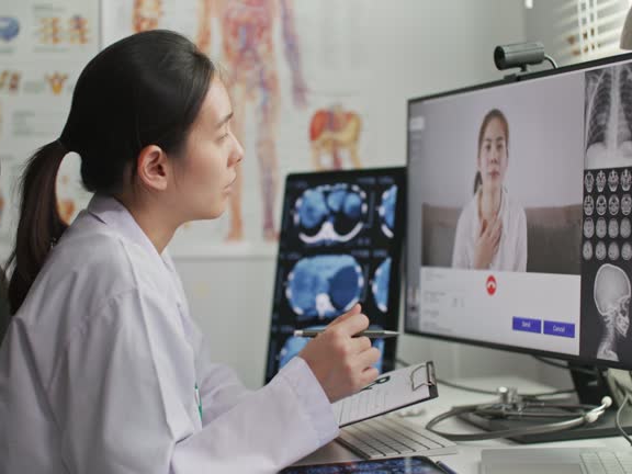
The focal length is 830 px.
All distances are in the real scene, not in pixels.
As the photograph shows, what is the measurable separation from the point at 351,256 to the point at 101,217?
0.76m

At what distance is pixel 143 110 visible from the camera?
3.48 ft

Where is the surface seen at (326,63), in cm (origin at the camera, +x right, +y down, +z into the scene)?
(3, -45, 213)

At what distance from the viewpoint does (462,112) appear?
4.94 feet

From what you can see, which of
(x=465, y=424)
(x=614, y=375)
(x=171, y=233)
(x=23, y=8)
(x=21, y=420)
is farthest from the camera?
(x=23, y=8)

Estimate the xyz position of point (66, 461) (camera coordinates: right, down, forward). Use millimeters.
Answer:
(-284, 256, 945)

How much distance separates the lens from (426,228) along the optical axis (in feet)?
5.24

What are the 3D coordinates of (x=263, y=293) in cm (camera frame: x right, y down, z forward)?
(-13, 15, 214)

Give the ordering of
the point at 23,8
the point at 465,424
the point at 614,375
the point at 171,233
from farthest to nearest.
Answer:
the point at 23,8
the point at 614,375
the point at 465,424
the point at 171,233

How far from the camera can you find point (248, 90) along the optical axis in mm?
2098

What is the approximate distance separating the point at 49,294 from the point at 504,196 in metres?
0.79

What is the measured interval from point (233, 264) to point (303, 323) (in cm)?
42

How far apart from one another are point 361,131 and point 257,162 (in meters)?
0.28

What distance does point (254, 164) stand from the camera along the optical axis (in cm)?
212

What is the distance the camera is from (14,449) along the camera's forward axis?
965mm

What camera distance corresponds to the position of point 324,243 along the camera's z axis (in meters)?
1.79

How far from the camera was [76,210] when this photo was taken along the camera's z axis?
2.07 metres

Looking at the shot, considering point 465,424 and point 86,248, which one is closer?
point 86,248

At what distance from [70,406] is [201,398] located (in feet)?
1.78

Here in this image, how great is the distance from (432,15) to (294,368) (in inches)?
55.2

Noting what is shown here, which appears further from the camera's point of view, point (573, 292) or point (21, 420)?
point (573, 292)

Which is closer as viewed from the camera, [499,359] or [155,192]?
[155,192]

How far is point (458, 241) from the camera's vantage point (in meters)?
1.51
